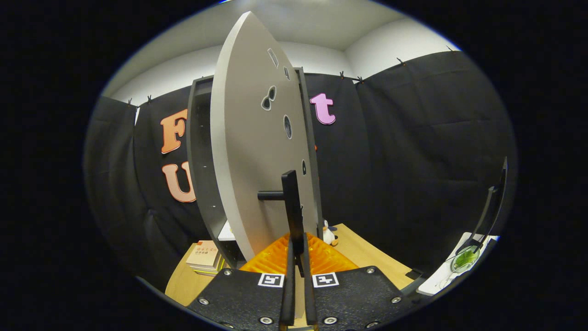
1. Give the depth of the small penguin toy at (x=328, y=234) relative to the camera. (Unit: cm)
approximately 72.7cm
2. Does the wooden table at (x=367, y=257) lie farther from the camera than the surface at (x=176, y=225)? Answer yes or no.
no
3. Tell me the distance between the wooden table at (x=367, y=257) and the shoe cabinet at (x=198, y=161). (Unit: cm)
approximately 86.1cm
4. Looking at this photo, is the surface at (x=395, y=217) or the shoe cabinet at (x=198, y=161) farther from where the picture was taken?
the surface at (x=395, y=217)
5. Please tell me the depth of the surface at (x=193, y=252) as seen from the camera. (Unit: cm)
approximately 52.6cm
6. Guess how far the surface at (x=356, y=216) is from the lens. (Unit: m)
approximately 1.128m
